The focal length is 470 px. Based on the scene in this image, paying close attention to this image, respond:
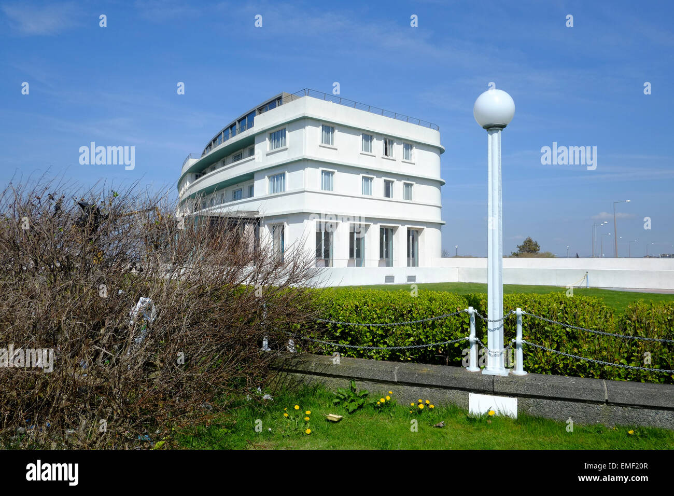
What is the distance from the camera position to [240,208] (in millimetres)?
33375

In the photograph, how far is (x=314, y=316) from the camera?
6.37m

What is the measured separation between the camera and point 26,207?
603 cm

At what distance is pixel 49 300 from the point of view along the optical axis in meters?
3.89

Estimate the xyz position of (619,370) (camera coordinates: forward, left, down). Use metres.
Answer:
(4.94, -2.98, 1.29)

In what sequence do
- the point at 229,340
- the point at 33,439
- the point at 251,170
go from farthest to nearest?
the point at 251,170, the point at 229,340, the point at 33,439

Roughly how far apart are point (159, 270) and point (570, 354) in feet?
15.2

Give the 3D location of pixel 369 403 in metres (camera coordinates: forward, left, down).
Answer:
(5.37, -0.37, 1.79)

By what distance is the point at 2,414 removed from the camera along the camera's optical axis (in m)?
3.60

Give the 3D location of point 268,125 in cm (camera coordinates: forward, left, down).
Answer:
(3144, 458, -820)

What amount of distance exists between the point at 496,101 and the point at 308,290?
3.48 metres

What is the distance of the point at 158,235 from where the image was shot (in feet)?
22.8

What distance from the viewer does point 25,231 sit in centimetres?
542

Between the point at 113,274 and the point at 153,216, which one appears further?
the point at 153,216

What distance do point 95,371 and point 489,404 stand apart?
3.80 m

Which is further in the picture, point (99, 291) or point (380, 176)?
point (380, 176)

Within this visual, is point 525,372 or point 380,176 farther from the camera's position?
point 380,176

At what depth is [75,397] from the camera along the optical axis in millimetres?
3604

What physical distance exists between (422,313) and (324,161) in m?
24.6

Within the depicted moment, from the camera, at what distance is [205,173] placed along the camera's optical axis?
48.2 metres

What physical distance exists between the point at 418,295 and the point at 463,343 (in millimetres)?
1019

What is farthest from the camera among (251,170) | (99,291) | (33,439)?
(251,170)

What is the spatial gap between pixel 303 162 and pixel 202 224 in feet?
73.3
